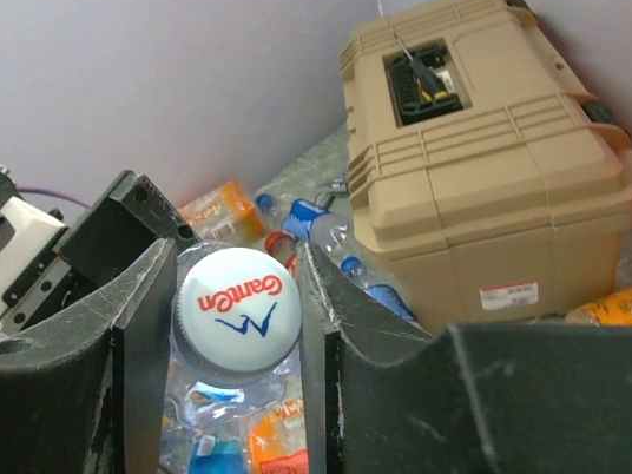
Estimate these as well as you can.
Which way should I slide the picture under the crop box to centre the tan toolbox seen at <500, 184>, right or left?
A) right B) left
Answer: B
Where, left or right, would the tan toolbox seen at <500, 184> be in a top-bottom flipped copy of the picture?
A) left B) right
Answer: B
